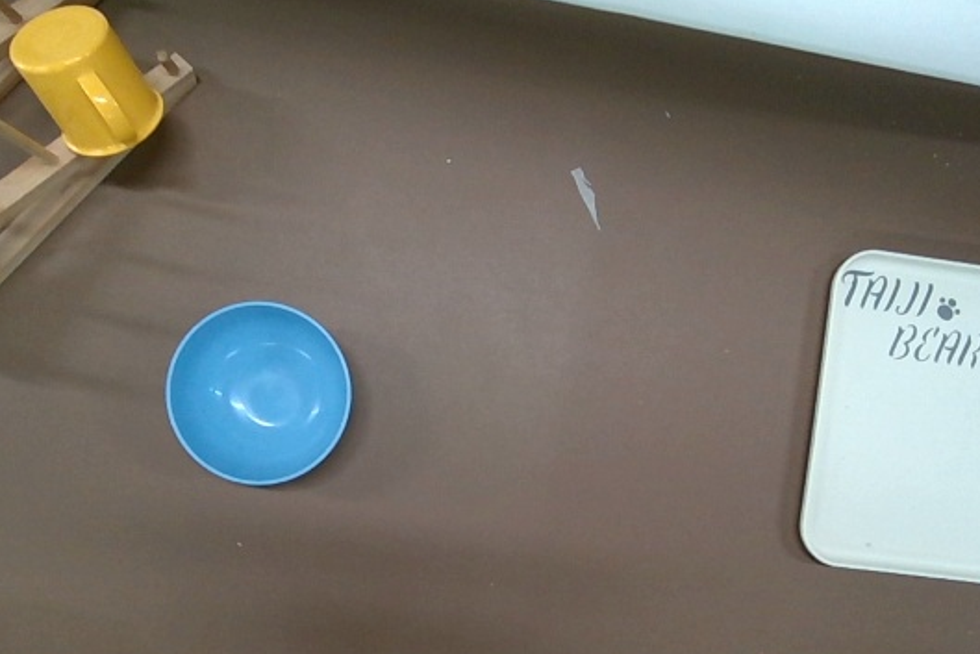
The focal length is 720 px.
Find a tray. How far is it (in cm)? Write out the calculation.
Location: (930, 452)
Edges: (923, 576), (959, 263)
Apparent size = √((959 − 923)² + (576 − 263)²) = 315 px
Actual size ≈ 26.8 cm
Distance from the camera = focal length × actual size / apparent size = 720 × 26.8 / 315 = 61.3 cm
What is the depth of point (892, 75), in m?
0.600
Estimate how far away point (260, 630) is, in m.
0.583
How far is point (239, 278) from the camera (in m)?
0.579
